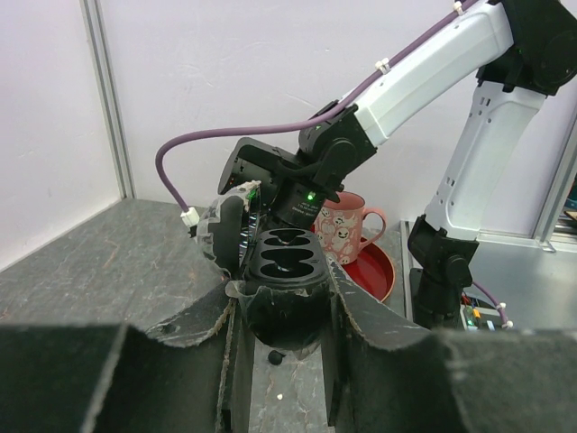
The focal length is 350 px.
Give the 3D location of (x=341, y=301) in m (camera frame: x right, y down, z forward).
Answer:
(0.013, 0.022, 0.094)

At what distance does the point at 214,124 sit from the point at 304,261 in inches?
30.40

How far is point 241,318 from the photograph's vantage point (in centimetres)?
9.2

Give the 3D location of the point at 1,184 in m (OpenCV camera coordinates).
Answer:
(-0.539, -0.061, 0.644)

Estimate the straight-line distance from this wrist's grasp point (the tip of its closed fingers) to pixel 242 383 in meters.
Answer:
0.068

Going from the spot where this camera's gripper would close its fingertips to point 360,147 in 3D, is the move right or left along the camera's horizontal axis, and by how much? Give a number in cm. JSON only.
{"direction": "right", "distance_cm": 7.1}

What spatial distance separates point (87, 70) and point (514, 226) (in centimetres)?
102.4

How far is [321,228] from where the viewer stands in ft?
2.078

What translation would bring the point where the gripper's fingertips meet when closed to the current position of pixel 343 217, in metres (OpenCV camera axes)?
(0.088, -0.018, 0.457)

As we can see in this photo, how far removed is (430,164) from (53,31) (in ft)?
2.722

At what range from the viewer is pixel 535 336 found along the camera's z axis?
0.111ft

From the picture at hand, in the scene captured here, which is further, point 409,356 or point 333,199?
point 333,199

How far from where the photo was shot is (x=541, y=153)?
0.701 meters

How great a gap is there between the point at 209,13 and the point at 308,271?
778 millimetres

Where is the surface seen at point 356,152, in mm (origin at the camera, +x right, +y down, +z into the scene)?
(65, -68, 368)

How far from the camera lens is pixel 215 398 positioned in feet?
0.196

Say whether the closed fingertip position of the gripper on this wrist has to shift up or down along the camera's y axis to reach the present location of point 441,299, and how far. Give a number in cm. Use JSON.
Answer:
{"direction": "down", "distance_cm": 9.9}

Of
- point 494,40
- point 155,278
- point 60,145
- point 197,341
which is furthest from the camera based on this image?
point 60,145

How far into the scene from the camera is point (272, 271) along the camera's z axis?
117mm

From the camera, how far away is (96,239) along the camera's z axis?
0.736 metres

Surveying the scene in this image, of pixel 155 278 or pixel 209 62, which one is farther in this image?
pixel 209 62

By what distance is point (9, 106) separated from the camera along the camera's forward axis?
0.643 metres

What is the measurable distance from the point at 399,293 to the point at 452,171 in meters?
0.235

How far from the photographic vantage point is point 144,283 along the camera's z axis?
1.986 feet

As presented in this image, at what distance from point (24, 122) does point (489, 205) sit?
0.965 m

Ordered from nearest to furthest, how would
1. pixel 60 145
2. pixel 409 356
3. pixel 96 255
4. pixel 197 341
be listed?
1. pixel 409 356
2. pixel 197 341
3. pixel 96 255
4. pixel 60 145
